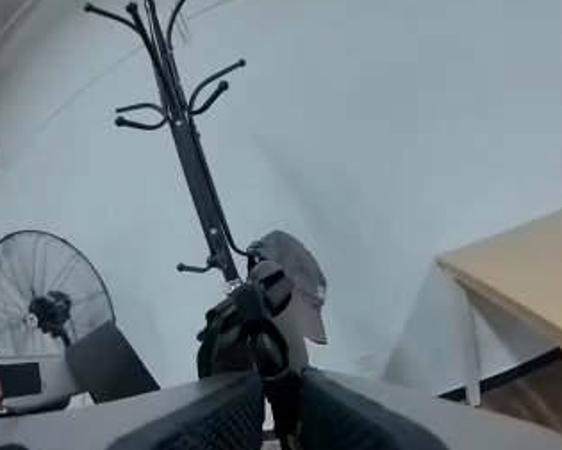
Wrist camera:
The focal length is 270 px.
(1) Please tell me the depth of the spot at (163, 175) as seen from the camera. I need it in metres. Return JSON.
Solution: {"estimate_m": 1.220}
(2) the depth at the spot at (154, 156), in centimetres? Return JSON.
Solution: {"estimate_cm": 122.5}
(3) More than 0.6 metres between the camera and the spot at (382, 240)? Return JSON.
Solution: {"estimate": true}
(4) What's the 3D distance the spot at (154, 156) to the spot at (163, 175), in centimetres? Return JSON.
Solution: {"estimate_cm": 11.3}
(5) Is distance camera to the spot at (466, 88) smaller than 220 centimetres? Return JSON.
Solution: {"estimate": true}
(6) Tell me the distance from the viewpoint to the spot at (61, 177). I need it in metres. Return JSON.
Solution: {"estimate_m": 1.349}
